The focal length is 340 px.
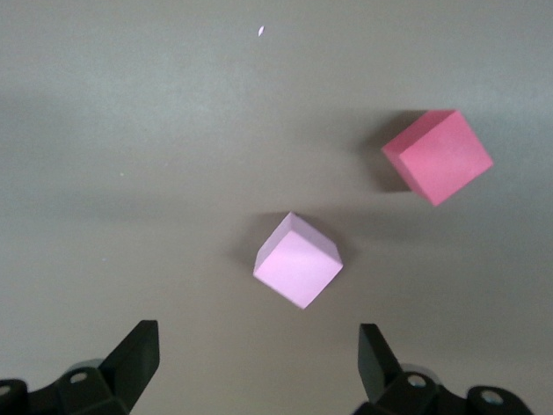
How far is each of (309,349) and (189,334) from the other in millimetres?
152

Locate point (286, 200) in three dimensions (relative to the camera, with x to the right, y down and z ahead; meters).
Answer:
(0.011, -0.008, 0.372)

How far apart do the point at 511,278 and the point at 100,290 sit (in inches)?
19.12

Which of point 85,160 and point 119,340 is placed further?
point 119,340

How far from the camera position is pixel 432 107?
1.112 ft

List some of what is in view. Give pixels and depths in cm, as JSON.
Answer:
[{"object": "loose red block", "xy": [438, 155], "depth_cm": 29.2}]

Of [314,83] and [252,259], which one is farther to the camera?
[252,259]

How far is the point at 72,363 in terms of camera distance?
448mm

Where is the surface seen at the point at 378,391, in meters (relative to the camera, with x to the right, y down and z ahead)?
(0.035, 0.064, 0.116)

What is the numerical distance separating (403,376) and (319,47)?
306 mm

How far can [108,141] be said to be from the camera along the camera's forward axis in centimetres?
36.5

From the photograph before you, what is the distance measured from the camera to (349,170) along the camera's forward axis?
359 millimetres

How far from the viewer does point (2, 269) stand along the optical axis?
16.32 inches

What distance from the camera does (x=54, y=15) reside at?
0.34 m

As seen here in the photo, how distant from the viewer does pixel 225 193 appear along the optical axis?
1.227 feet

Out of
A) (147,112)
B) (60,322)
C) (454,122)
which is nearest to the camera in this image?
(454,122)

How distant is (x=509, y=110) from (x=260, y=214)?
274 millimetres

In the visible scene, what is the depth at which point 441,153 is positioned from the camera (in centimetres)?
29.1
